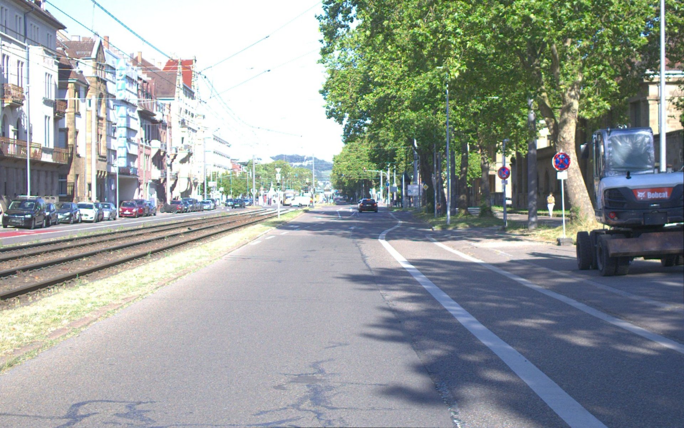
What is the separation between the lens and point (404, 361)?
1147 centimetres

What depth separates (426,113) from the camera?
6946cm

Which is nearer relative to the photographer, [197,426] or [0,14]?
[197,426]

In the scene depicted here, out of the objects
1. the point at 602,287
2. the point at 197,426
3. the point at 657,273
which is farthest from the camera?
the point at 657,273

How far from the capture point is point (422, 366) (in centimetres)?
1110

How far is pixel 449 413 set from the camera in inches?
345

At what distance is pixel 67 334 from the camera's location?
12700 mm

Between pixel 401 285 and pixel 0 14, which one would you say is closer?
pixel 401 285

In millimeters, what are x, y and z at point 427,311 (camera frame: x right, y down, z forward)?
(1200, 1375, 16656)

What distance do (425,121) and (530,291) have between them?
48.4 meters

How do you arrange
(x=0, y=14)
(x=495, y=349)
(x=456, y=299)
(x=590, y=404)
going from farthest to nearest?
(x=0, y=14) → (x=456, y=299) → (x=495, y=349) → (x=590, y=404)

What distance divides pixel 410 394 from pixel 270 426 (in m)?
1.72

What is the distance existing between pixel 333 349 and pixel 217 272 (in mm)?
11884

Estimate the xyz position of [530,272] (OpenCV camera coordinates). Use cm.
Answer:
(414, 135, 2650)

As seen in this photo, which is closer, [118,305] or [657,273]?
[118,305]

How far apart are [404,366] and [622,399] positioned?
2260 mm

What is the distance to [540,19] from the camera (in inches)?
1535

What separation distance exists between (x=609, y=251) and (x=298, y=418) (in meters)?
16.6

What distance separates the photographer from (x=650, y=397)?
31.9 ft

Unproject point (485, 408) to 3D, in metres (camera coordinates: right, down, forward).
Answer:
(1.06, 1.44, 8.91)

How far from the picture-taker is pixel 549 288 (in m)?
22.1

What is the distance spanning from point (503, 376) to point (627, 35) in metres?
26.0

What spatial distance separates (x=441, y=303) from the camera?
18.1 metres
